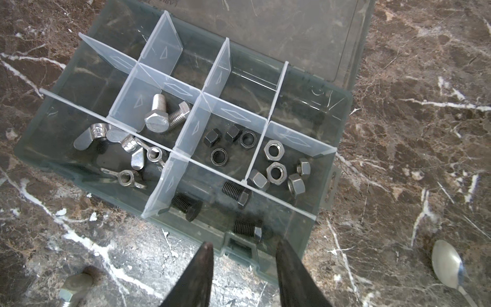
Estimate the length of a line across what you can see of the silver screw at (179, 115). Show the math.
Real size ≈ 3.7 cm
Opposite edges: (168, 128), (188, 105)
Apparent size = √((188 - 168)² + (128 - 105)²) = 30 px
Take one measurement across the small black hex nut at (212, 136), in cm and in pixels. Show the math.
Real size ≈ 2.3 cm
Opposite edges: (205, 144), (219, 130)
Apparent size = √((219 - 205)² + (144 - 130)²) = 20 px
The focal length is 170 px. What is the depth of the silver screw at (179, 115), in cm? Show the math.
Distance from the camera = focal length × real size / apparent size = 170 × 3.7 / 30 = 21.0 cm
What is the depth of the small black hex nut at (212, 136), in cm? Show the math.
Distance from the camera = focal length × real size / apparent size = 170 × 2.3 / 20 = 19.5 cm
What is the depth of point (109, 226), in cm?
20.6
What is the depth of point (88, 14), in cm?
25.0
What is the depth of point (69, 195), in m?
0.210
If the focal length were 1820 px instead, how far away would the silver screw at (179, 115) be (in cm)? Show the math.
Distance from the camera = focal length × real size / apparent size = 1820 × 3.7 / 30 = 224.5 cm
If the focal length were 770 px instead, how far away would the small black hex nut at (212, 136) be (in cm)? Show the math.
Distance from the camera = focal length × real size / apparent size = 770 × 2.3 / 20 = 88.5 cm
